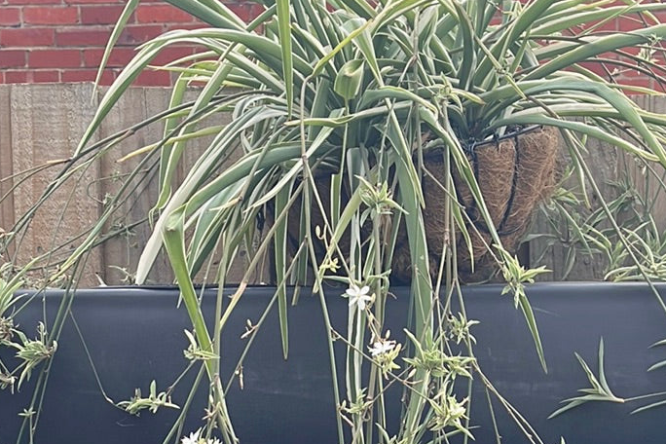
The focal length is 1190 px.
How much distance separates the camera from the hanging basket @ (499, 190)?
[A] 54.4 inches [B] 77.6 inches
A
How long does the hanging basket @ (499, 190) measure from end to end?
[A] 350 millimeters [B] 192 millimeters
A
